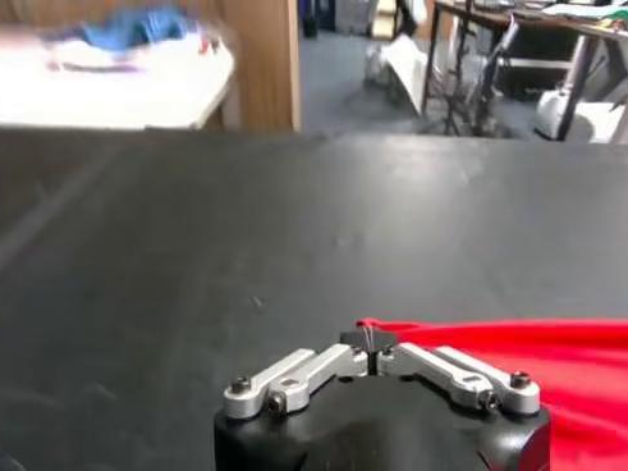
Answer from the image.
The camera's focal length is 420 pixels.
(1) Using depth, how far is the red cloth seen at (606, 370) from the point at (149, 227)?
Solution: 0.327 m.
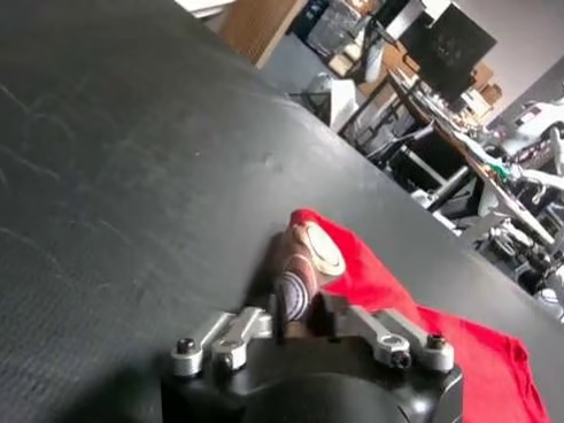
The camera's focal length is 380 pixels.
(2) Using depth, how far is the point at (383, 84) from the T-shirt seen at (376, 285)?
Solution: 2.953 m.
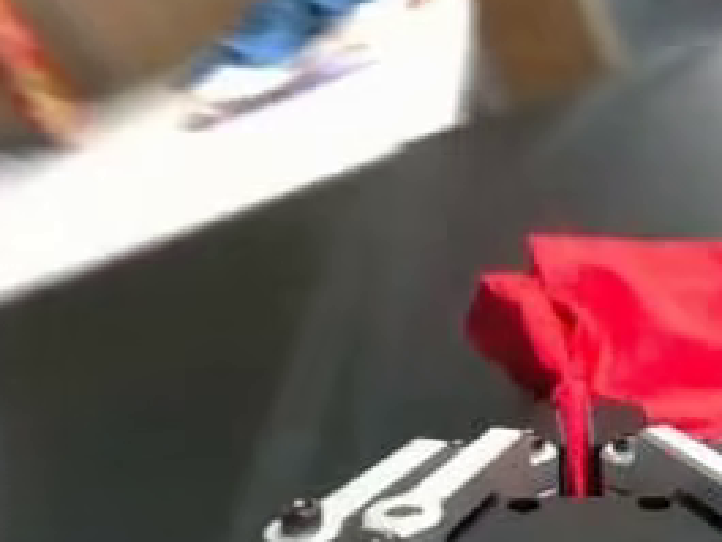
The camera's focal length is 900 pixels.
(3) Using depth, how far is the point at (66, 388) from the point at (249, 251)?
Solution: 0.124 m.
